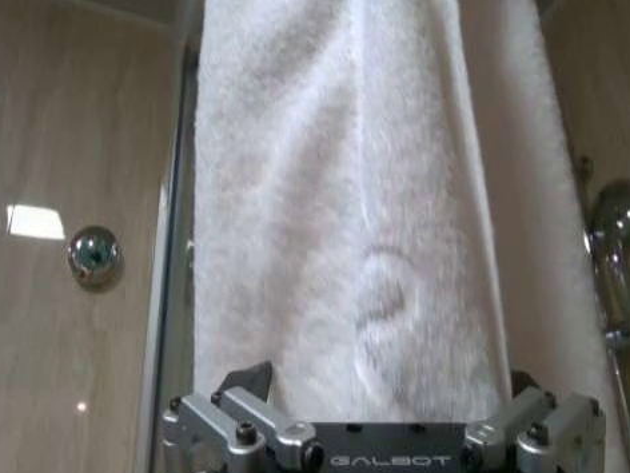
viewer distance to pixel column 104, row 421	78.0 cm
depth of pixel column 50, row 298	80.2 cm
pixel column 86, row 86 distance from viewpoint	91.9 cm
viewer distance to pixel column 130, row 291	83.7 cm
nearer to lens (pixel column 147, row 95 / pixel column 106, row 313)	Pixel column 106, row 313
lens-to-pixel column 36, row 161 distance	85.6 cm
